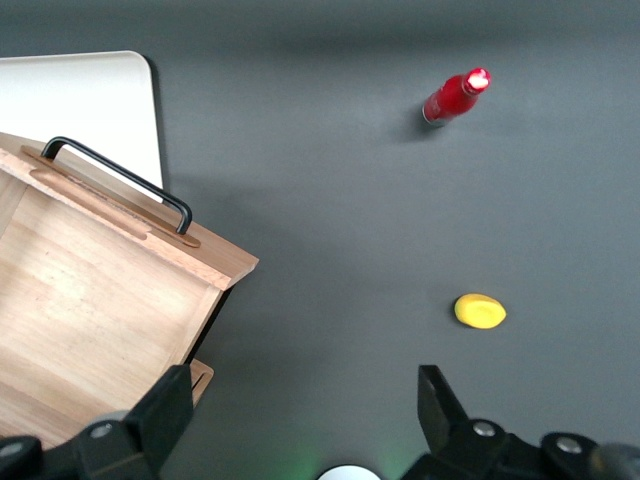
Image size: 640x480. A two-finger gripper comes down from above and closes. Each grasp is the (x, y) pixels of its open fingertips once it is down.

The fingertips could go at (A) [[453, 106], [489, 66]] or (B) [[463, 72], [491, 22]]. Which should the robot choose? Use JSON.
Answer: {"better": "A", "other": "finger_hits_object"}

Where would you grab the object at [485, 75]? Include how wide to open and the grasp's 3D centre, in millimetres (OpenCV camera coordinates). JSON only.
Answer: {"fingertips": [[450, 76], [488, 97]], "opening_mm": 56, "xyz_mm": [184, -196, 488]}

